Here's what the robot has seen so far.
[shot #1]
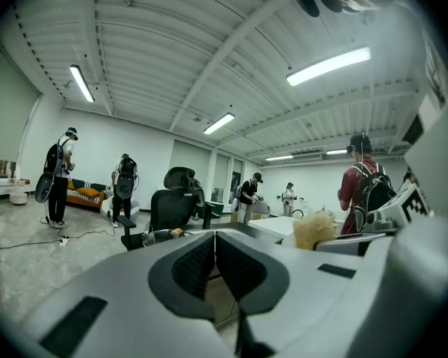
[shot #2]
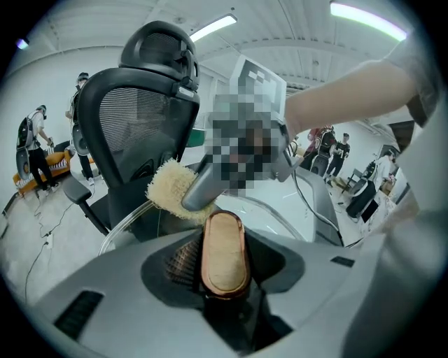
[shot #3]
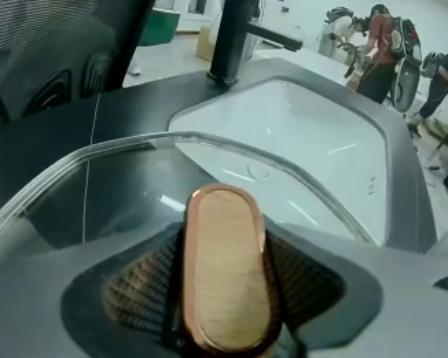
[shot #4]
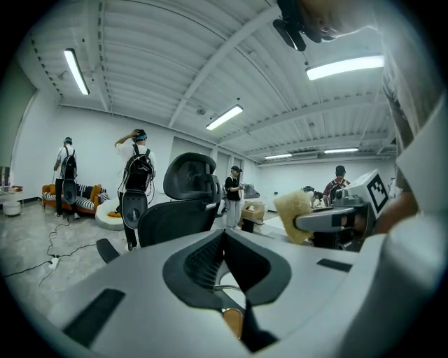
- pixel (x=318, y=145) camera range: 2.6 m.
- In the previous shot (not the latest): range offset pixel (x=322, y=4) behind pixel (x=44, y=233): 2.8 m.
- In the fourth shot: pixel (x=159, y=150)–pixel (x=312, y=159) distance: 5.5 m.
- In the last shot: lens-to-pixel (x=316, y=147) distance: 3.1 m.
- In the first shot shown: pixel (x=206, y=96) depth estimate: 2.0 m.
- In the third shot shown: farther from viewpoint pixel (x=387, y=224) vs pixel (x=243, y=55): Pixel (x=243, y=55).
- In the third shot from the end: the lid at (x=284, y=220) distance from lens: 0.2 m.
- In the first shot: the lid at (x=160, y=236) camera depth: 0.5 m.
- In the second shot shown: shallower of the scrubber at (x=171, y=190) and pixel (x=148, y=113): The scrubber at (x=171, y=190).
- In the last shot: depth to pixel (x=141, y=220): 0.2 m.
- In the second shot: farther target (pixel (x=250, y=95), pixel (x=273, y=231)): Pixel (x=273, y=231).
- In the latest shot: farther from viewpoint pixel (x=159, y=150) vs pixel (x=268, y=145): Pixel (x=268, y=145).
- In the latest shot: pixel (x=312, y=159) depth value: 3.4 m.
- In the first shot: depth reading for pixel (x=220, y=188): 4.8 m.
